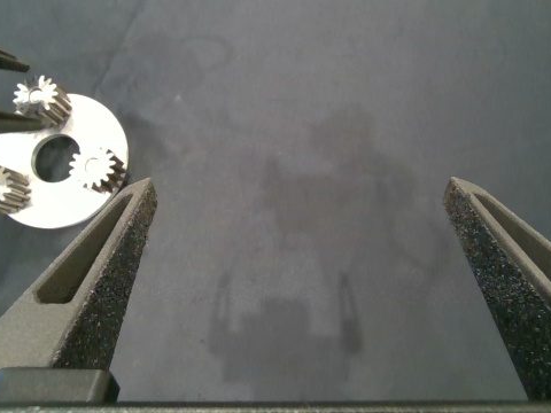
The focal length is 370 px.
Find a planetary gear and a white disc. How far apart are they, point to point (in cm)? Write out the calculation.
Planetary gear: pixel (98, 168), depth ≈ 32.8 cm
White disc: pixel (66, 202), depth ≈ 35.2 cm
Offset across the image ≈ 5.1 cm
Depth offset = 35.2 − 32.8 = 2.4 cm
Total distance = √(offset across the image² + depth offset²) = √(5.1² + 2.4²) = 5.6 cm
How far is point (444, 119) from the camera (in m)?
0.36
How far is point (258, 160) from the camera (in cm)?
36.2
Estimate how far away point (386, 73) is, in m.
0.38
